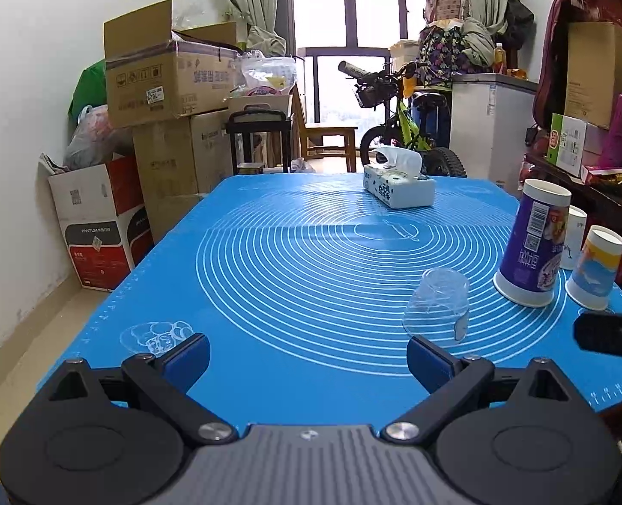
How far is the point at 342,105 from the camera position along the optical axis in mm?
2800

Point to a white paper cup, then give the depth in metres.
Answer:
(574, 235), 0.311 metres

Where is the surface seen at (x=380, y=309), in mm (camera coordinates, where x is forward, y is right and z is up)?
(290, 65, -53)

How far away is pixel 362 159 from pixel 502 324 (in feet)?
5.661

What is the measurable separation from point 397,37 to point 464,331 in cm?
313.1

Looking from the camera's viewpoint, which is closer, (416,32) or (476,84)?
(476,84)

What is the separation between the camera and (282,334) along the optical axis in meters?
0.264

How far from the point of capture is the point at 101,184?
84.9 cm

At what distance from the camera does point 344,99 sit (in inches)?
109.03

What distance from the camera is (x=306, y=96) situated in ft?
9.142

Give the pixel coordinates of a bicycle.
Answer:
[400,123]

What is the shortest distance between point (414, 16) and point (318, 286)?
10.414ft

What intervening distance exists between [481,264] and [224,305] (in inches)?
11.82

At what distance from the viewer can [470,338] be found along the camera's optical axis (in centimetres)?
24.6

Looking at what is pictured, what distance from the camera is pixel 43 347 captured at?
778 mm

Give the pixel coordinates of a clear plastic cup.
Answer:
(437,305)

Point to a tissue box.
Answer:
(398,185)

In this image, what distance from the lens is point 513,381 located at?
8.2 centimetres

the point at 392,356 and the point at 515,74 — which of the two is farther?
the point at 515,74

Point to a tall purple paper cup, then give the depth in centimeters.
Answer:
[533,243], 25.6 centimeters

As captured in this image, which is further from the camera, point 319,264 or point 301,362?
point 319,264

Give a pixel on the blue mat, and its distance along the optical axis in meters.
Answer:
[267,282], 0.338 meters

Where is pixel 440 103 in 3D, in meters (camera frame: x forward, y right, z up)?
(0.952, 0.444, 0.516)
